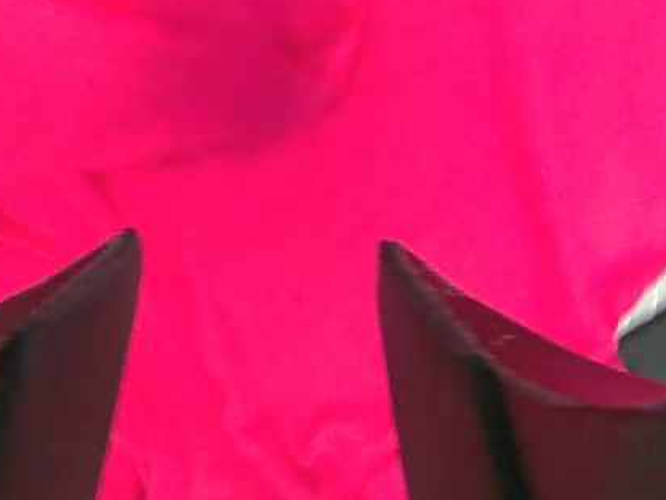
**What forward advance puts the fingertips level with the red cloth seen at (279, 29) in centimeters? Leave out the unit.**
10.6

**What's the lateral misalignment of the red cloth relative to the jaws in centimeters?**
0.3 to the right

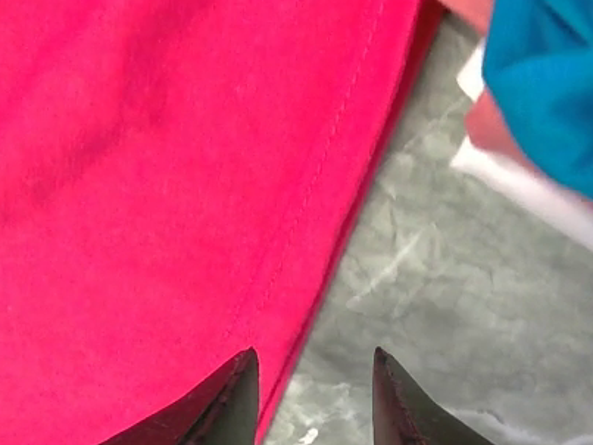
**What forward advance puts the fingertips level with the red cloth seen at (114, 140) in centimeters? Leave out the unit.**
4.5

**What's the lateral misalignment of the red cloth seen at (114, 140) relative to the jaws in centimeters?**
5.3 to the left

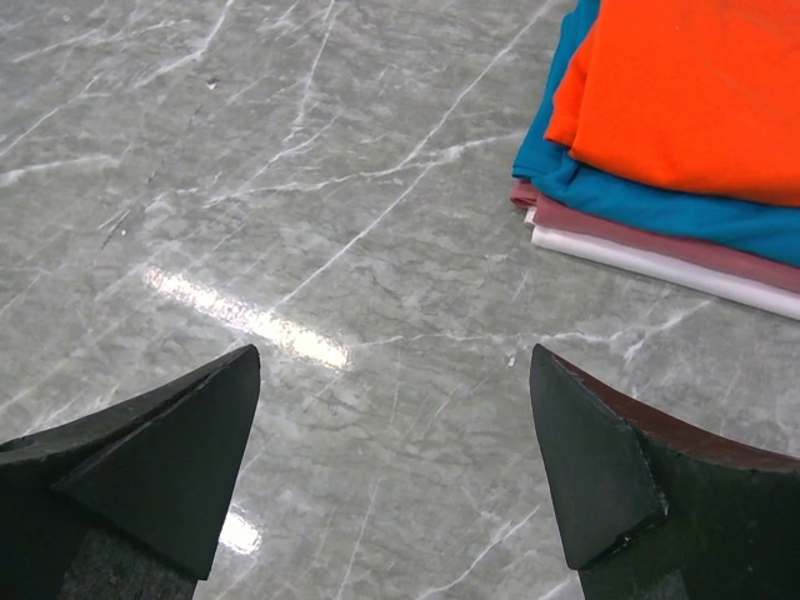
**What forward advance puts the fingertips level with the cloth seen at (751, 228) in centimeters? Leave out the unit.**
16.0

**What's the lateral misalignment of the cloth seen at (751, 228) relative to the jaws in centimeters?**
22.8 to the right

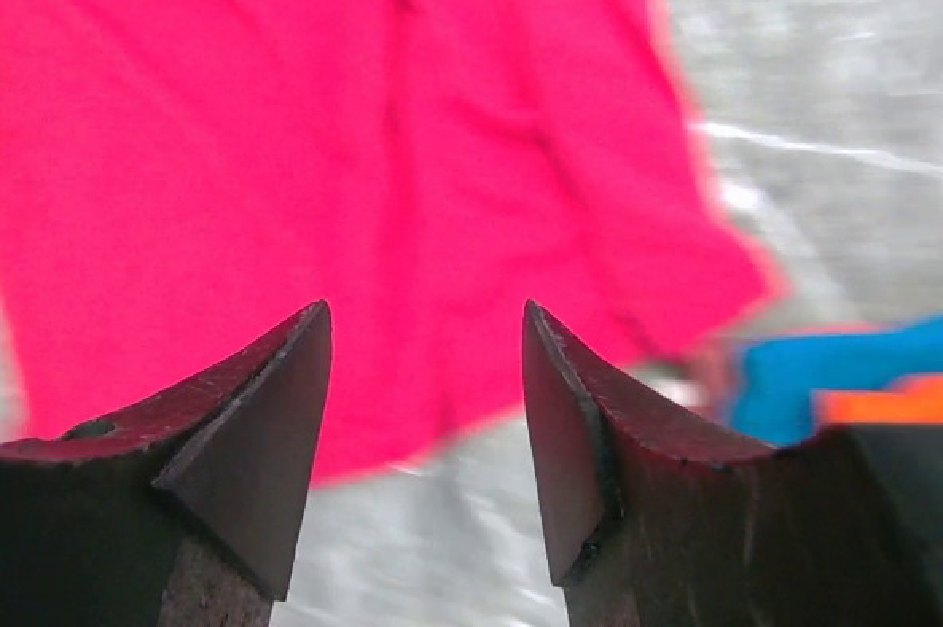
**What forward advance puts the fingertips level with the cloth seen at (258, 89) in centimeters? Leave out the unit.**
12.2

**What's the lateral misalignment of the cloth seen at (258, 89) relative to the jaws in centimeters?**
6.9 to the left

